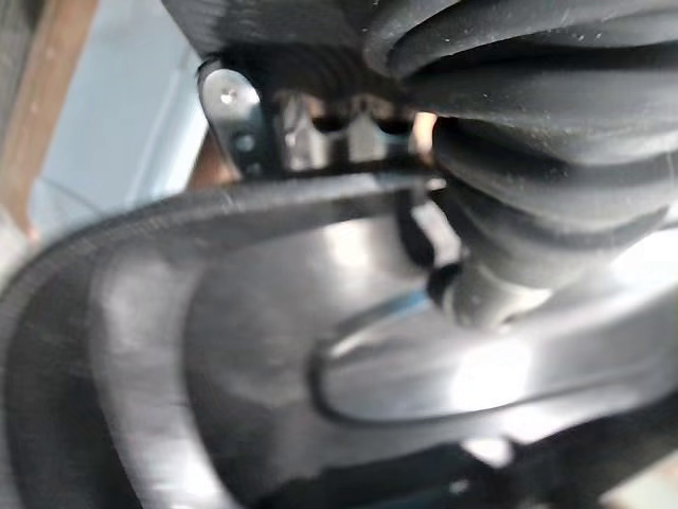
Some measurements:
**Question:** Along the viewing direction, how far away is point column 234, row 250? [centimetres]
**Answer:** 12.2

**Question:** Compare the depth of point column 575, row 270 and point column 167, row 165. Which is farther?
**Answer:** point column 167, row 165

**Question:** does point column 225, row 75 sit closer to the lens than point column 38, row 385 does
**Answer:** Yes

**Question:** So how far away from us is point column 388, row 191 in this picture? [centimetres]
**Answer:** 8.7

**Question:** distance camera point column 50, row 250
[centimetres]
**Answer:** 7.0

